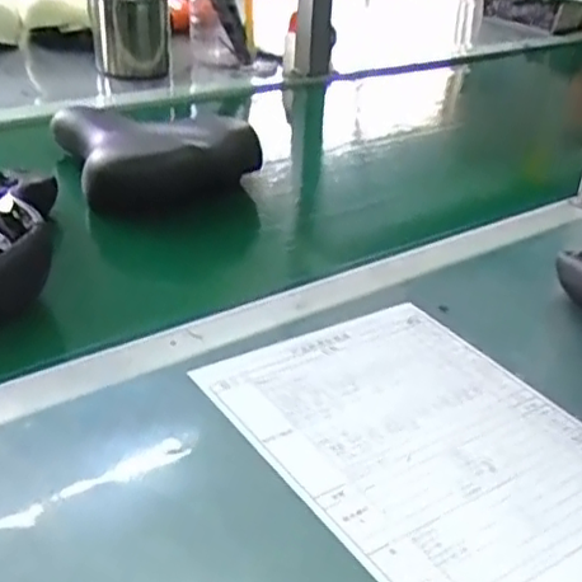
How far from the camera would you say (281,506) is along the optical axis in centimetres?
46.6

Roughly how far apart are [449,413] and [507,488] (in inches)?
3.11

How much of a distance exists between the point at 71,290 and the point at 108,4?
0.553 metres

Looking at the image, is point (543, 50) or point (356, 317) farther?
point (543, 50)

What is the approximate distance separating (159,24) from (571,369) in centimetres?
88.0

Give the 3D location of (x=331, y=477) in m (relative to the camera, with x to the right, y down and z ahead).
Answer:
(0.024, 0.114, 0.484)

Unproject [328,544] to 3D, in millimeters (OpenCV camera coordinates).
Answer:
(21, 142, 440)

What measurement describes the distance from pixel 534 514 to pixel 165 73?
3.280ft

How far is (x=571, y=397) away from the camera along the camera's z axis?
0.568 meters

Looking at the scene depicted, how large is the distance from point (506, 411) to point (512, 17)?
1.407 m

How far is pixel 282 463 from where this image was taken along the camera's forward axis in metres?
0.495

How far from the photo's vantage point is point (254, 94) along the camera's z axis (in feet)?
4.276

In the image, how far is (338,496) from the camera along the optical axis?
47.1 cm

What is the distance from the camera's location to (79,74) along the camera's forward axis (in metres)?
1.397

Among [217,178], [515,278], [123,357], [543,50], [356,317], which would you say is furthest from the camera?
[543,50]

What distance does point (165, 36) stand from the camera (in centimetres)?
125.1

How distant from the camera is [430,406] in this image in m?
0.554

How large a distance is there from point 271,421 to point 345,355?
3.79 inches

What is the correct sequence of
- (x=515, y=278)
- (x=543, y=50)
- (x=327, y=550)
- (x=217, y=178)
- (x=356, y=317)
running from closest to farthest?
(x=327, y=550), (x=356, y=317), (x=515, y=278), (x=217, y=178), (x=543, y=50)

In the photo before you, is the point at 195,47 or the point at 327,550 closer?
the point at 327,550

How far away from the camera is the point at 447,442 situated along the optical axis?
1.707ft

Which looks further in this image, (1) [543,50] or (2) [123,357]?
(1) [543,50]

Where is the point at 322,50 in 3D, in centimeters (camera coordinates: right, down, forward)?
(5.1, -38.5, 130.7)
